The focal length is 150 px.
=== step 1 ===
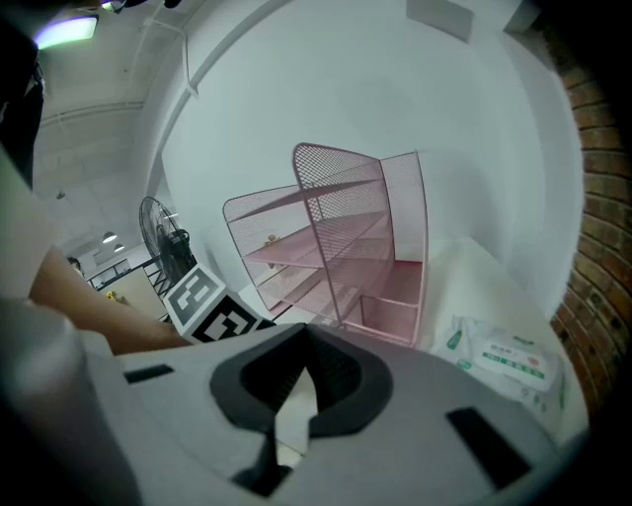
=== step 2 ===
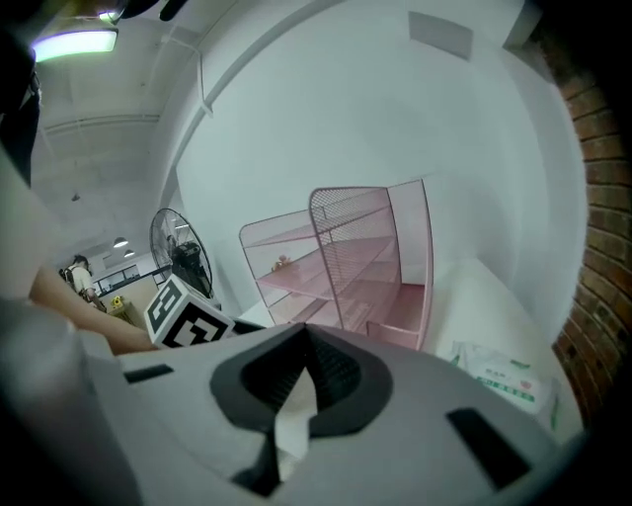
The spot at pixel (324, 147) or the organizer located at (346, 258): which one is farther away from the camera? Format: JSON {"answer": "spot at pixel (324, 147)"}
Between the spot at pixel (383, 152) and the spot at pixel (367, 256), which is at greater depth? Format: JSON {"answer": "spot at pixel (383, 152)"}
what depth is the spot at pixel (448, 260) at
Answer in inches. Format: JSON {"answer_in": 16.0}
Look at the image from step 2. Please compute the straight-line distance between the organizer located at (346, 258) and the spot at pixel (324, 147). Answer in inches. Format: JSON {"answer_in": 20.6}
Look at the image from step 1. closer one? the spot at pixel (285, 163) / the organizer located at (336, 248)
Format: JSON {"answer": "organizer located at (336, 248)"}
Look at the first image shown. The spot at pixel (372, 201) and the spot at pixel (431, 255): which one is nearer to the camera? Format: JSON {"answer": "spot at pixel (372, 201)"}
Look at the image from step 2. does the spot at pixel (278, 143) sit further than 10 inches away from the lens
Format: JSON {"answer": true}
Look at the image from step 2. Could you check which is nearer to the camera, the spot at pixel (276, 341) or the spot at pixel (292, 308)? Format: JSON {"answer": "spot at pixel (276, 341)"}
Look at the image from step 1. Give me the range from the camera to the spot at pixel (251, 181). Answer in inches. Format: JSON {"answer_in": 26.7}
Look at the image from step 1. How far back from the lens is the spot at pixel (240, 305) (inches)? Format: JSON {"answer_in": 5.5}
